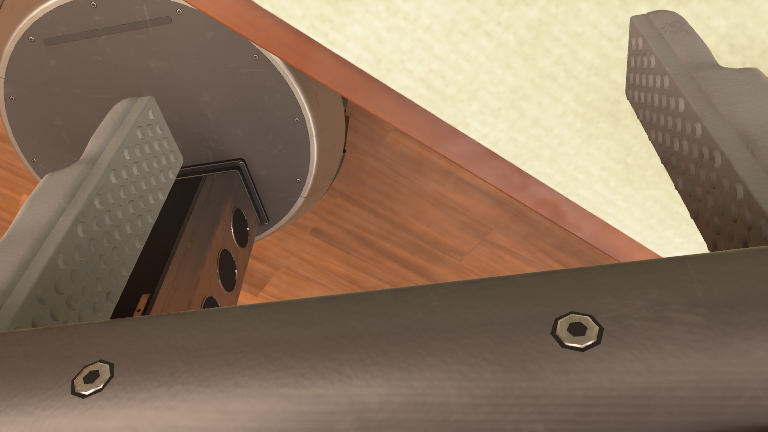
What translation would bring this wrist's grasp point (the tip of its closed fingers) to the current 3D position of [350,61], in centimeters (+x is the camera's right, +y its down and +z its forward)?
(-1.6, -4.3, 14.1)

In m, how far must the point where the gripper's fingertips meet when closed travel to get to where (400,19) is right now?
0.140

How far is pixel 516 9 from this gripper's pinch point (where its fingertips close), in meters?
0.148

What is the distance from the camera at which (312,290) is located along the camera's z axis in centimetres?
153.7

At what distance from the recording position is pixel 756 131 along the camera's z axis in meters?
0.096

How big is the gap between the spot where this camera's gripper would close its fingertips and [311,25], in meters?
0.145

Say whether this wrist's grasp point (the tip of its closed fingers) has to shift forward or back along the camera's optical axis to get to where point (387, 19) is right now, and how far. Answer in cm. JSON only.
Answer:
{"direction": "forward", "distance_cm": 12.7}

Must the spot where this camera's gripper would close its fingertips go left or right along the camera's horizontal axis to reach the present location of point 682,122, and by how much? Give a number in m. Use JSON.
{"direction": "right", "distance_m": 0.052}

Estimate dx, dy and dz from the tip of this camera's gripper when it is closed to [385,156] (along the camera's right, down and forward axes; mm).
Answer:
(3, -92, 1124)

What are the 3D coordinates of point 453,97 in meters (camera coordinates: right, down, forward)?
(0.034, -0.057, 0.301)

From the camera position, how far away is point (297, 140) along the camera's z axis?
0.952 meters

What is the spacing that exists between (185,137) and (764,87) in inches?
36.62

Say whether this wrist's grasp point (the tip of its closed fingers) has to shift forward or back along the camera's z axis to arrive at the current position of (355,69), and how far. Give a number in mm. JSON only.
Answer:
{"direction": "forward", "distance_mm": 149}

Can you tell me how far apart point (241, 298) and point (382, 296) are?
5.085 feet

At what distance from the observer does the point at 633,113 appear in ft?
0.998

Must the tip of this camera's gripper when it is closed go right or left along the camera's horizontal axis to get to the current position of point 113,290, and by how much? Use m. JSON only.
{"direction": "left", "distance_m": 0.055}

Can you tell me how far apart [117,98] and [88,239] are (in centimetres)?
87.9

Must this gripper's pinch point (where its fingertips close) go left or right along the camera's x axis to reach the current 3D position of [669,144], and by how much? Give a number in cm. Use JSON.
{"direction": "right", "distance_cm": 5.4}

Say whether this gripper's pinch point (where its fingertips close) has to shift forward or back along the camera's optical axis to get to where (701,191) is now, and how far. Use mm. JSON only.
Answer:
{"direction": "back", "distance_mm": 43}

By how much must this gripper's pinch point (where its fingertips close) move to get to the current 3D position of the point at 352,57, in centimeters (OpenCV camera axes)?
(-1.5, -4.4, 13.9)
